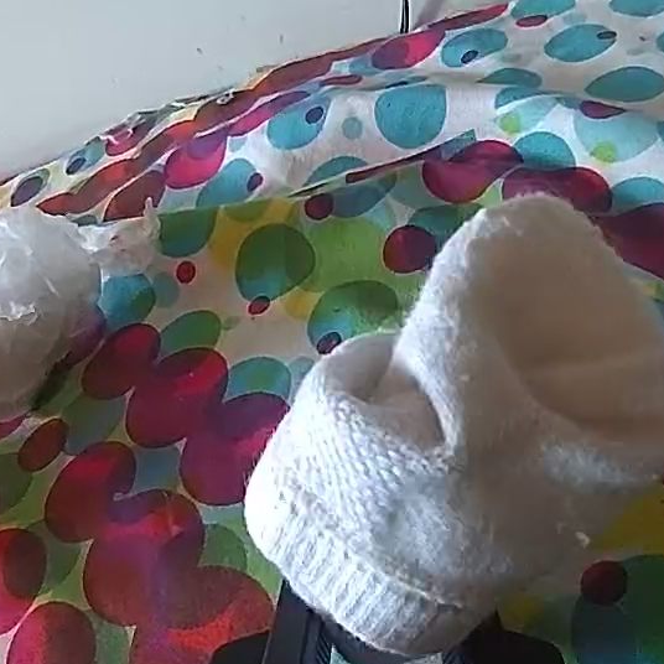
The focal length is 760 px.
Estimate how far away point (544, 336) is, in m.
0.082
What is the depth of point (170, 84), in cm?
31.1
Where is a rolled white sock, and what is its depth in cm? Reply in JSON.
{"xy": [473, 411], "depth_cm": 7.6}
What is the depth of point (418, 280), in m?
0.184
